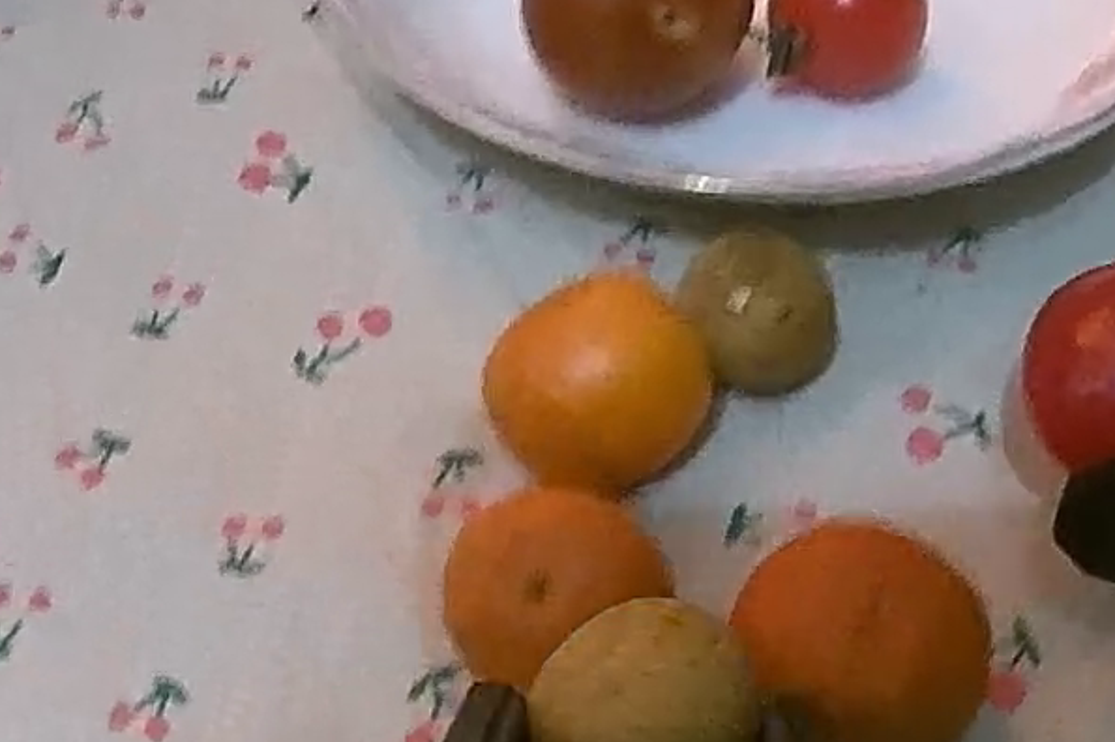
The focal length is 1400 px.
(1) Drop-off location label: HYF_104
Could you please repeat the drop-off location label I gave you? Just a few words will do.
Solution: HYF_104
(2) I'm curious how wide the brownish-green fruit at (758, 311) is. [cm]
Solution: 2.3 cm
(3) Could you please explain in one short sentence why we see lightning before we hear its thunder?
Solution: Light travels much faster through air than sound does.
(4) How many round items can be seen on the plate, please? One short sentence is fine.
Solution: Two round items can be seen on the plate.
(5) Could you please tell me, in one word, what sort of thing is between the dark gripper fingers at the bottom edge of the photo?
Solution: Fruit
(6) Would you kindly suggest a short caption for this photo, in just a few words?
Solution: Colorful produce on a cherry-print tablecloth
